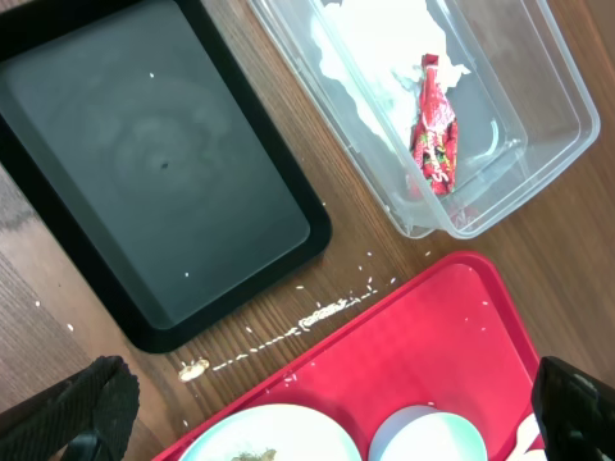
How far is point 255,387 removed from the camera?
38.6 centimetres

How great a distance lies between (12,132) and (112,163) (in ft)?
0.244

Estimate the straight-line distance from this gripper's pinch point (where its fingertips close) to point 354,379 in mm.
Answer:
335

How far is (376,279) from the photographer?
0.414 meters

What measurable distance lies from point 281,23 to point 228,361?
0.311 meters

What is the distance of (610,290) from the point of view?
0.488 meters

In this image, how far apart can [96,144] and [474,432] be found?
42.5cm

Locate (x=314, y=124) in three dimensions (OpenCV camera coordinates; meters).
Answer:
(0.007, -0.101, 0.397)

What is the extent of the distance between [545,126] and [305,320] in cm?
30.8

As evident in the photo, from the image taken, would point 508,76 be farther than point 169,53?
Yes

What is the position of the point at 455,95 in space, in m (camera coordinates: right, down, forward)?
(0.156, -0.143, 0.428)

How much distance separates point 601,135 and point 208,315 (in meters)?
0.498

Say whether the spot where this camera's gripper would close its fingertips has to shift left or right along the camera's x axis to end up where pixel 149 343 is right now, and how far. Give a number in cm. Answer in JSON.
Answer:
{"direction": "left", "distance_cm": 13.7}

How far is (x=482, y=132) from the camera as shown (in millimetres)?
437

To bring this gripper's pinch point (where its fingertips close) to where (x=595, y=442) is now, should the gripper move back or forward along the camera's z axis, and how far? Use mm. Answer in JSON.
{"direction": "back", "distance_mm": 24}

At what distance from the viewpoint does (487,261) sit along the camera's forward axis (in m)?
0.428

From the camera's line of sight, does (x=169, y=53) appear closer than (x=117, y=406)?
No

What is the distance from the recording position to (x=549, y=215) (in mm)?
465

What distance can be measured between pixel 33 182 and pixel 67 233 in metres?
0.047

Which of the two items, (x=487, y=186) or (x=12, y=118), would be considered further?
(x=487, y=186)

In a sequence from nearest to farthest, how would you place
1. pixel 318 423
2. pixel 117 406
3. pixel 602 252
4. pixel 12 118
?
pixel 117 406 < pixel 12 118 < pixel 318 423 < pixel 602 252

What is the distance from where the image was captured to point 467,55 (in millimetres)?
431

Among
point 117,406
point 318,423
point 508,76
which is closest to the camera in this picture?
point 117,406

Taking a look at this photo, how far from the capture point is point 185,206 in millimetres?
371

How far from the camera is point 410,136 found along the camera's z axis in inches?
15.88

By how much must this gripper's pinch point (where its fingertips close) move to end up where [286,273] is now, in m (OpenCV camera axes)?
(-0.024, 0.006, 0.293)

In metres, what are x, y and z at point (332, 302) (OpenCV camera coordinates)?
(0.025, 0.070, 0.404)
